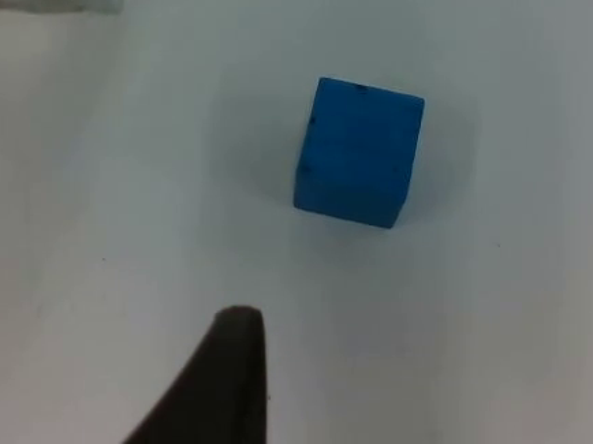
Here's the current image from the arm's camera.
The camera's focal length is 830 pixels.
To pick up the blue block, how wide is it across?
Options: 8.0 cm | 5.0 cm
5.0 cm

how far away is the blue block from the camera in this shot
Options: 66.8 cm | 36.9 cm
36.9 cm

